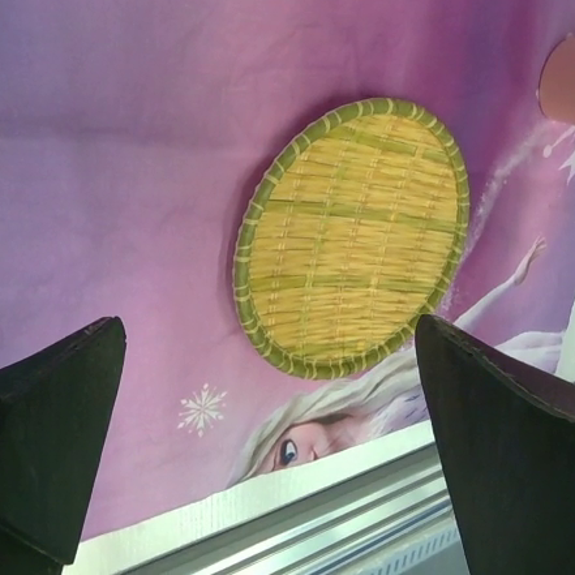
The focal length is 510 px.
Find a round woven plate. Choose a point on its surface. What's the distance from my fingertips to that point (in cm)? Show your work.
Where the fingertips would meet: at (268, 328), depth ≈ 14.9 cm
Round woven plate: at (355, 223), depth ≈ 31.9 cm
Forward = object depth - fingertip depth = 31.9 - 14.9 = 17.0 cm
Right of the fingertips ≈ 5.6 cm
Down from the fingertips ≈ -4.4 cm
Distance = sqrt(forward^2 + right^2 + down^2) = sqrt(17.0^2 + 5.6^2 + (-4.4)^2) = 18.4 cm
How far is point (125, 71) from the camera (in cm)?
22.4
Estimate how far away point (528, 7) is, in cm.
33.6
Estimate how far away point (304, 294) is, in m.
0.314
